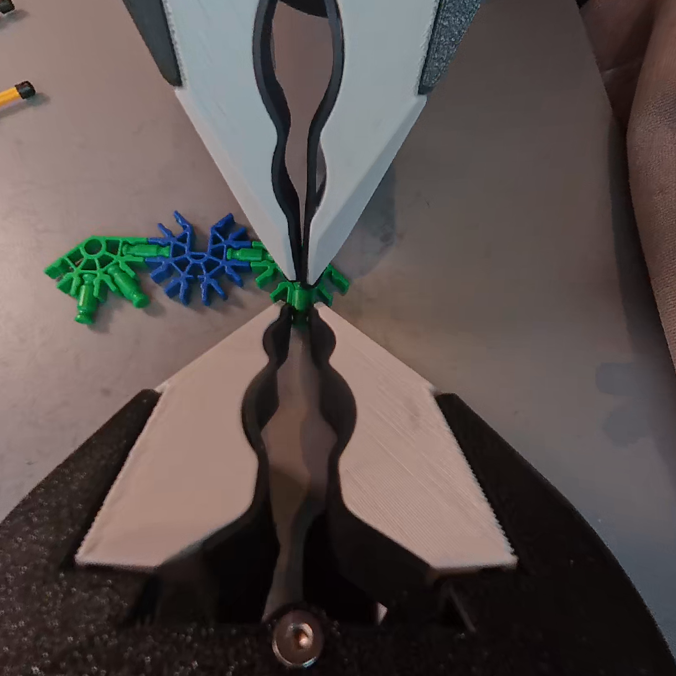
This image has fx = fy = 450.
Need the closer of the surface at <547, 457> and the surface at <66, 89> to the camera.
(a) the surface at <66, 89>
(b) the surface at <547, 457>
(b)
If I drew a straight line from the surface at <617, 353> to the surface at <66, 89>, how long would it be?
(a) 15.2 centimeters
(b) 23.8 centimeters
(b)
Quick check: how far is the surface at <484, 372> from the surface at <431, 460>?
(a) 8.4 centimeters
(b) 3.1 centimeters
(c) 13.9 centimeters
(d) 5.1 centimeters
(a)
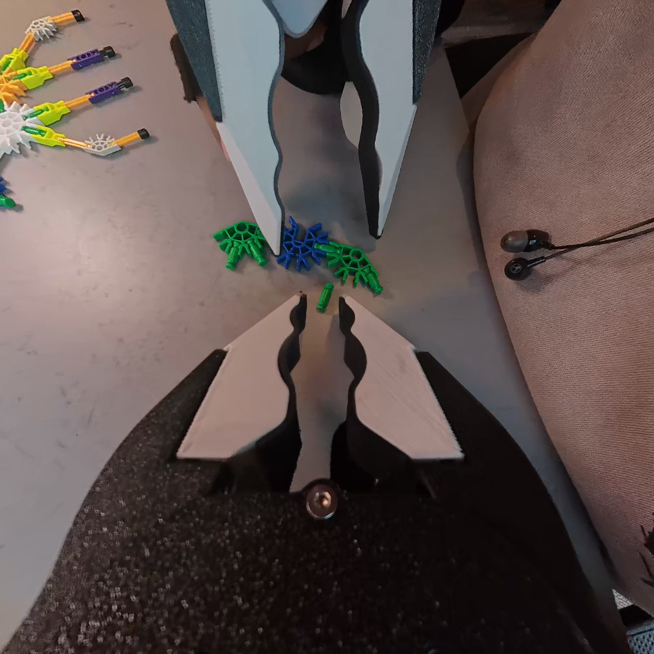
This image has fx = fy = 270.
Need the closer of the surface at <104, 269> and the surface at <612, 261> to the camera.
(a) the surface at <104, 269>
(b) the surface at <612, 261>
(b)
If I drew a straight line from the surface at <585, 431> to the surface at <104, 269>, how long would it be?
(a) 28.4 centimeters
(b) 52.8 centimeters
(a)
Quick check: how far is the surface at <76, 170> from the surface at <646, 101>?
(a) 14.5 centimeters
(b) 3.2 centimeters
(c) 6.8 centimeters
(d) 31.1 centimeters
(d)
